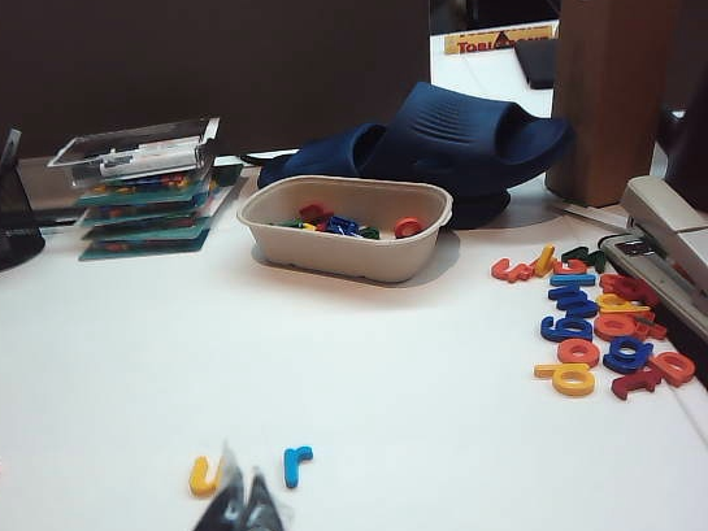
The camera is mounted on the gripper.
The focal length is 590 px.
**Question:** If someone looks at a mirrored copy of this photo, which side, left or right, should they search for the stapler?
**Answer:** Left.

**Question:** In photo terms, if a rope tied to the stapler is pulled leftwards, does the stapler move away from the centre or toward the centre?
**Answer:** Toward the centre.

